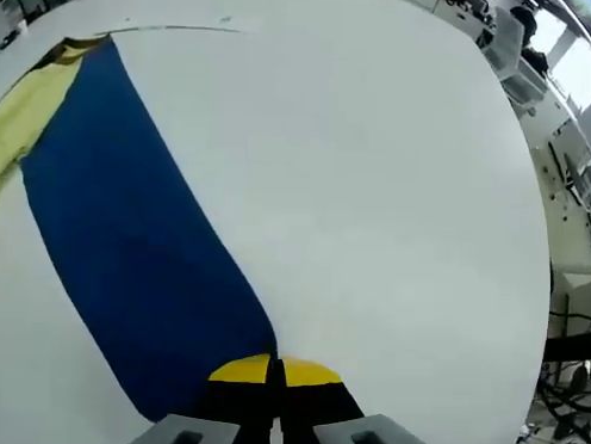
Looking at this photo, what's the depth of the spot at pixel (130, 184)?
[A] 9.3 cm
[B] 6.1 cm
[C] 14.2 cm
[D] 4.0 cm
C
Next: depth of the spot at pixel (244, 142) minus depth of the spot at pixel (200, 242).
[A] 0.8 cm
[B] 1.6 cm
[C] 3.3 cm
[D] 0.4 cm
C
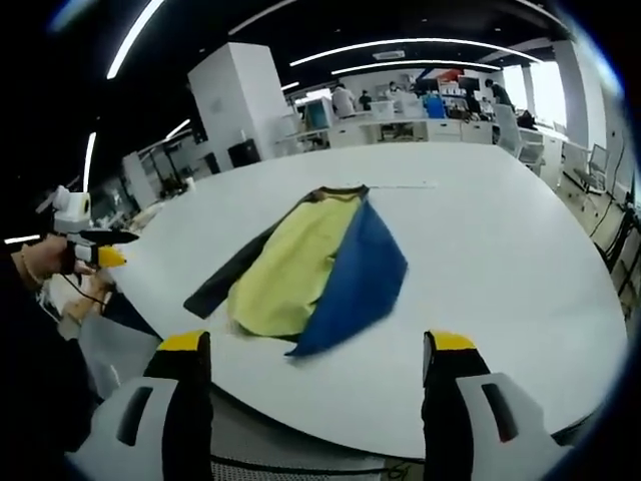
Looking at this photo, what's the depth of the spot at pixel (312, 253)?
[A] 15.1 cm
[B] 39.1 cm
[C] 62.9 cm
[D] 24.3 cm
B
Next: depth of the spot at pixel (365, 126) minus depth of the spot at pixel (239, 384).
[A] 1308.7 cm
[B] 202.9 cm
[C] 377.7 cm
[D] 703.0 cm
B
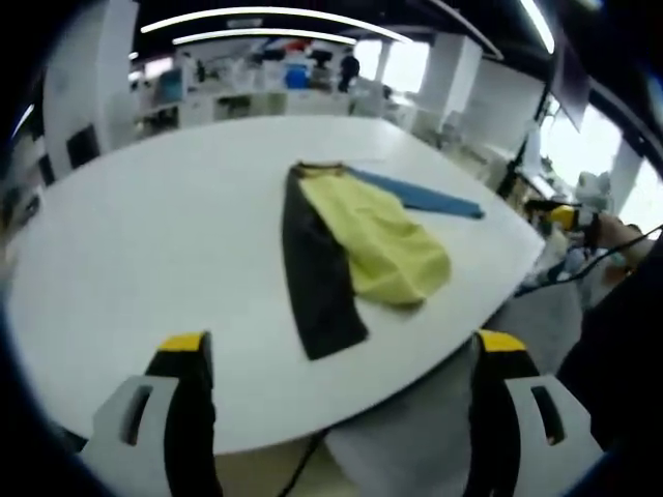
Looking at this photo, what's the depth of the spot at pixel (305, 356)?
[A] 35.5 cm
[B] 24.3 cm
B
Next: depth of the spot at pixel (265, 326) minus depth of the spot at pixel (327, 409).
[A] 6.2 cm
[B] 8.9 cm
A
